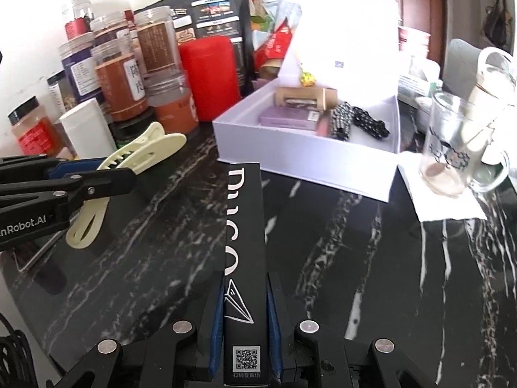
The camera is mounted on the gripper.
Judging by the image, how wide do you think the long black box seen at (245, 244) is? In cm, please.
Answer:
about 1.7cm
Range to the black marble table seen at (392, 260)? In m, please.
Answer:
about 0.192m
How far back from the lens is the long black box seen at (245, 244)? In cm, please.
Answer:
about 11.2cm
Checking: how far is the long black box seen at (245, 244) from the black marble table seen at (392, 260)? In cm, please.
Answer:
about 15.6cm
